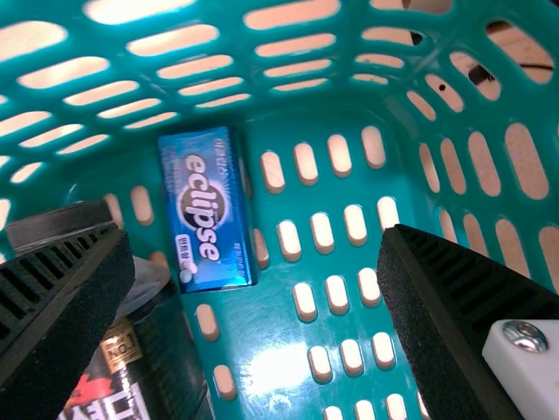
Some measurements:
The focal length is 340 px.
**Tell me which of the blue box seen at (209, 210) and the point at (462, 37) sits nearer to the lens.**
point at (462, 37)

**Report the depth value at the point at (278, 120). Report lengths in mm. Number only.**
179

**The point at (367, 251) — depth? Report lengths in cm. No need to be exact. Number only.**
18

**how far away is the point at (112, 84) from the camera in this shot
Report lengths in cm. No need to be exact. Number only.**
11

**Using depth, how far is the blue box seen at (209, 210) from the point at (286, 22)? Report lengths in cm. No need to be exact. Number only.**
9

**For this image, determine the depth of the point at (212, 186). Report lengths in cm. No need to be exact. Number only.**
16

